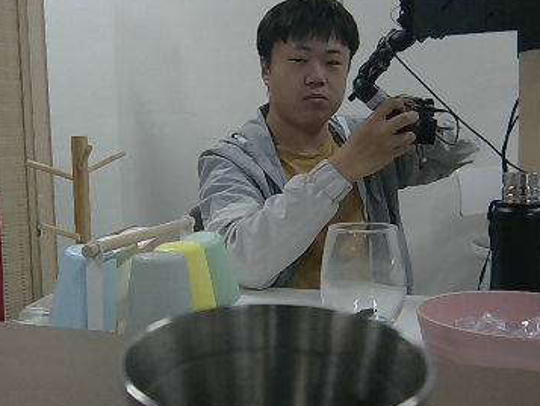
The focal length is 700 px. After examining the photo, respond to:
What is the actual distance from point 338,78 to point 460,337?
2.449 ft

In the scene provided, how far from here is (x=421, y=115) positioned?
1.196 m

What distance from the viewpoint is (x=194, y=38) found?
2590mm

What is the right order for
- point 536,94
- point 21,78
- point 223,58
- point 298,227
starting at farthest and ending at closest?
point 223,58 → point 21,78 → point 298,227 → point 536,94

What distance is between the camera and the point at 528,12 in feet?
3.521

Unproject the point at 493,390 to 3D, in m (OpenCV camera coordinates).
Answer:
(0.151, 0.127, 0.489)

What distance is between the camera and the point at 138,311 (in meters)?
0.695

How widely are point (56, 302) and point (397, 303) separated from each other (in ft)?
1.178

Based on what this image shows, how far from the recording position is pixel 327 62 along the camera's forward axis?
4.248ft

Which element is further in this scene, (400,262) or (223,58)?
(223,58)

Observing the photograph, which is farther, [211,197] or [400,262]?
[211,197]

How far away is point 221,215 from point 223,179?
0.322 ft

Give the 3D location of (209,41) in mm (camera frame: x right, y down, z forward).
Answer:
(-223, -591, 2579)

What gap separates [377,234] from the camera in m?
0.626

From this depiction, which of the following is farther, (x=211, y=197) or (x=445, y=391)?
(x=211, y=197)

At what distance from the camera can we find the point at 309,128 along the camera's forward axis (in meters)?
1.358

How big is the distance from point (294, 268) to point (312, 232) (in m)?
0.173

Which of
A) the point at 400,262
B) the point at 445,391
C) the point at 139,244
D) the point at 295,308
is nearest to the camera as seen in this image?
the point at 295,308

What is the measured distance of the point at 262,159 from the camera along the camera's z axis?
139.1 centimetres

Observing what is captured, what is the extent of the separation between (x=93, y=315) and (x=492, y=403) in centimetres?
40.3

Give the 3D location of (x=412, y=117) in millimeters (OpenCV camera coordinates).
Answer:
(228, -138, 1161)

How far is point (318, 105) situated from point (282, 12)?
0.592 feet

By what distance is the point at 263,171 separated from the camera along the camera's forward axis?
1376mm
